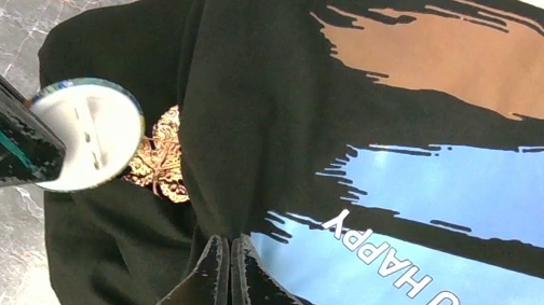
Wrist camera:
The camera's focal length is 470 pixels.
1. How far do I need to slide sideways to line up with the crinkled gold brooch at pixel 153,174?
left by 32 millimetres
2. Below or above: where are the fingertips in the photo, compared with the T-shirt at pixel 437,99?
below
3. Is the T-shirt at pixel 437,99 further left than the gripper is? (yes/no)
no
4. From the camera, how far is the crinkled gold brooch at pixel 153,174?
189 millimetres
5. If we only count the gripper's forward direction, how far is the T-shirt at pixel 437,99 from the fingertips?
67 millimetres
